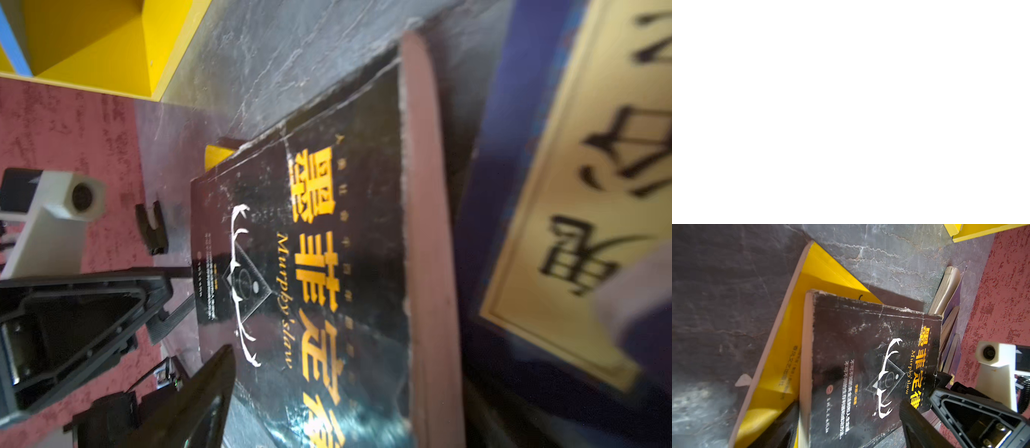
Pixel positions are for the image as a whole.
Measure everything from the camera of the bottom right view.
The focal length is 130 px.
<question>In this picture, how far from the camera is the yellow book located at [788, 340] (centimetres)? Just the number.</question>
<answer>8.0</answer>
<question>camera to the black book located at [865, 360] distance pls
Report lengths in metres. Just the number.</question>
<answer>0.108</answer>
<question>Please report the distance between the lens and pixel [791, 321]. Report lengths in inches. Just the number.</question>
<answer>3.1</answer>
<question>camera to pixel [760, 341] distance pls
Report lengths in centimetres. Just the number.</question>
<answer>8.5</answer>
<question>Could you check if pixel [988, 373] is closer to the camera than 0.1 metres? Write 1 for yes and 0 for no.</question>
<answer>0</answer>
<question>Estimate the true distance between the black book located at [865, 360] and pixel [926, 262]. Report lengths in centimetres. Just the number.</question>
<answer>18.2</answer>
